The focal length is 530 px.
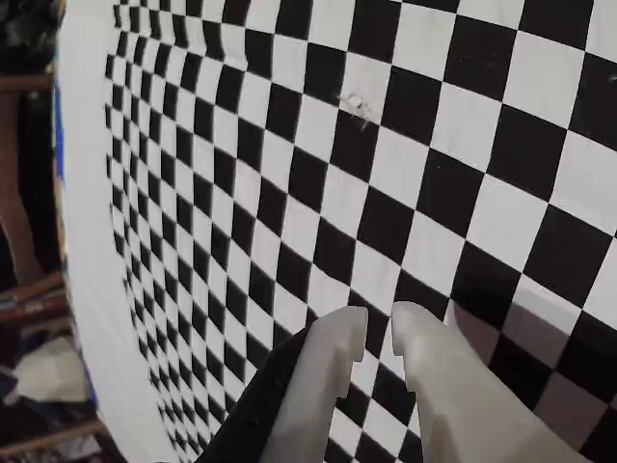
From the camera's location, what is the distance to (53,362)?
1225 mm

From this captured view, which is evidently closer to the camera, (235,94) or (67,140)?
(235,94)

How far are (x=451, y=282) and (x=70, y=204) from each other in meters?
0.51

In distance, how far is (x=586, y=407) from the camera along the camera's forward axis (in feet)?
0.41

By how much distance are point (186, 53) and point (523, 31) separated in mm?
190

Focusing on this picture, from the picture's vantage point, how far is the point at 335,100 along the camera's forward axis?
6.91 inches

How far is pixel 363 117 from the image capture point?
0.17 m

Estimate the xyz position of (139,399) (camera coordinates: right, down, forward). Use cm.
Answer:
(-21.1, 17.5, 47.3)

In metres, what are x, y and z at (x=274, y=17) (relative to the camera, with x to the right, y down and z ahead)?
(-0.028, -0.081, 0.190)

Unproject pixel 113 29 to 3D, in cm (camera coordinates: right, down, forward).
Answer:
(-17.7, -15.0, 33.7)

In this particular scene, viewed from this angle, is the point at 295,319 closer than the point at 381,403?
No

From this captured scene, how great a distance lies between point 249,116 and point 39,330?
149.0 centimetres

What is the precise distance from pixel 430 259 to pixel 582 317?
52 millimetres

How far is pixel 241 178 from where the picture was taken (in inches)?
9.09

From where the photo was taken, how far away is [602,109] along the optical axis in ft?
0.36

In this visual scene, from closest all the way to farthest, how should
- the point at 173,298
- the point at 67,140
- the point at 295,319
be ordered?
the point at 295,319
the point at 173,298
the point at 67,140

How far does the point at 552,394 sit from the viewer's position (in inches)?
5.22

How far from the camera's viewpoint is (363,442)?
0.20 metres

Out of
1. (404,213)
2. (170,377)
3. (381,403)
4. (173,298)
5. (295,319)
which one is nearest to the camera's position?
(404,213)

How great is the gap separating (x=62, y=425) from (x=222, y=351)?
1348mm

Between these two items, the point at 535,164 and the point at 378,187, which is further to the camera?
the point at 378,187

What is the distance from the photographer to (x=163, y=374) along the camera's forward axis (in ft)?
1.26

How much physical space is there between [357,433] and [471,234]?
10.8 centimetres
